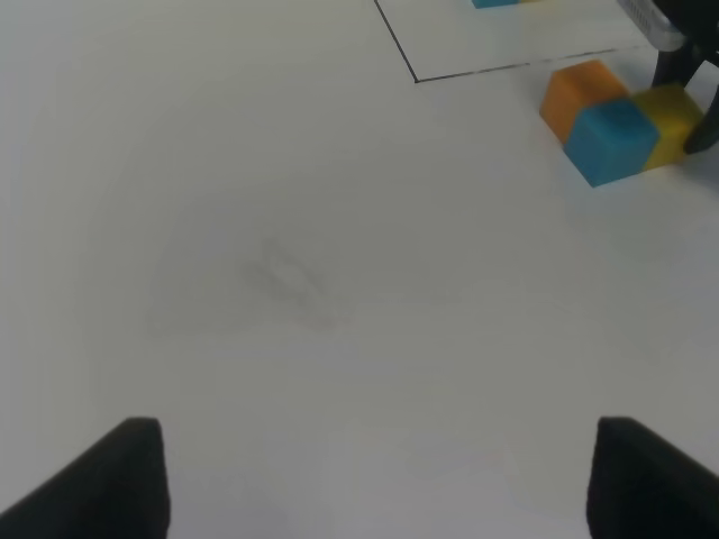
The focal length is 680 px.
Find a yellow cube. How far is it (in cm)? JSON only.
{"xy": [672, 111], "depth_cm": 45.9}
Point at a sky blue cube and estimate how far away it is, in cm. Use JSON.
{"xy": [612, 140], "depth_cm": 44.7}
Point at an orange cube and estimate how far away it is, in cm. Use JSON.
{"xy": [585, 84], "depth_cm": 47.8}
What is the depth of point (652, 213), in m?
0.459
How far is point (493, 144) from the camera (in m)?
0.488
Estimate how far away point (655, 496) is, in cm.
10.0
